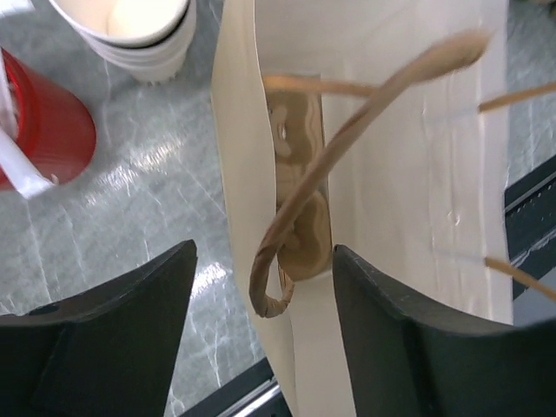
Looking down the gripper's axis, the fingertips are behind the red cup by 12.0 cm.
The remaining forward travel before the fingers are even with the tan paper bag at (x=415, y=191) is 7.3 cm.
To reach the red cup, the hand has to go left.
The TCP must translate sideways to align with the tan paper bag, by 9.7 cm to the right.
